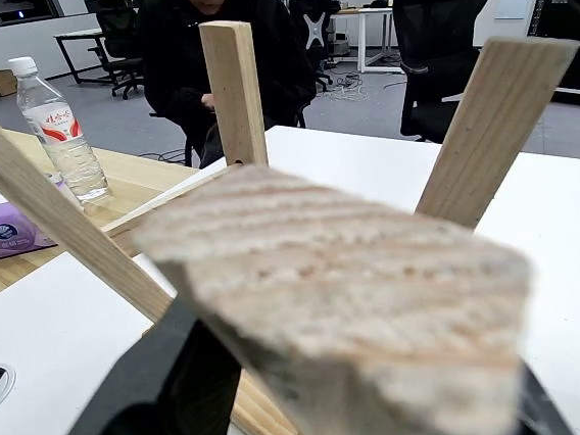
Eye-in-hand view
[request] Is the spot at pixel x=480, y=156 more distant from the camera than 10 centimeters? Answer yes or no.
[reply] no
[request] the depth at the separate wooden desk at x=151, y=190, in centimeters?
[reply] 58.6
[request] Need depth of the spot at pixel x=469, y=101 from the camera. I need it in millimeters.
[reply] 80
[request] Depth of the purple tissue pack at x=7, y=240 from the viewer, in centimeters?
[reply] 45.7
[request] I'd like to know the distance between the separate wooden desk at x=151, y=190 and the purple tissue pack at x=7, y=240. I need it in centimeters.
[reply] 20.8
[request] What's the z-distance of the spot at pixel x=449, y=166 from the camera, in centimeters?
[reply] 8.8
